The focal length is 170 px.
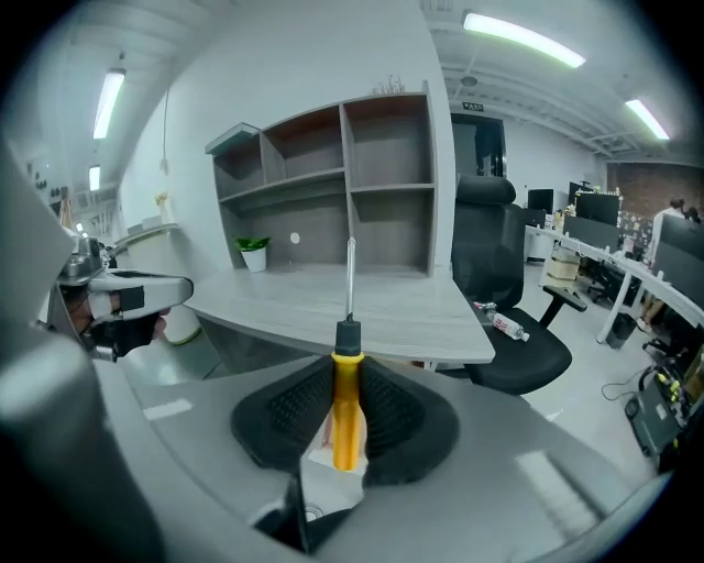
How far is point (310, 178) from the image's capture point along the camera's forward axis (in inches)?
20.24

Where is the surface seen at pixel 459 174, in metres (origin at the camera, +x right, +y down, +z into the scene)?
(0.580, -0.532, 0.713)

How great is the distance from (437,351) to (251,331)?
0.37 meters

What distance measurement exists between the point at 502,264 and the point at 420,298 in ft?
2.32

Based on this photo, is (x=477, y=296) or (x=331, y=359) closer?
(x=331, y=359)

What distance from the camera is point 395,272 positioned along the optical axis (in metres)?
0.56

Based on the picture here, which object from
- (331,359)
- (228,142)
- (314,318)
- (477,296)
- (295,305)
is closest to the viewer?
(331,359)

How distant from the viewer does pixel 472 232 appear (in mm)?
736

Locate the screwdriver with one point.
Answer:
(347, 423)

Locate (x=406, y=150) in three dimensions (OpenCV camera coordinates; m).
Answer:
(0.195, -0.430, 0.481)

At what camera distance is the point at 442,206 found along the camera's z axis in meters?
0.51

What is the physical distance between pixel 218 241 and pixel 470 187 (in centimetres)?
148.5

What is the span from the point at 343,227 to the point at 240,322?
1.599 ft

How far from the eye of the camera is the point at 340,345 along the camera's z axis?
10.6 cm

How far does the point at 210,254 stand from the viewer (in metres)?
0.96

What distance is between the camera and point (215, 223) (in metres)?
0.84

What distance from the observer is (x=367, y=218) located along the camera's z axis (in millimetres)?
610

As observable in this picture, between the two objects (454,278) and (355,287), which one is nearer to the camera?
(355,287)
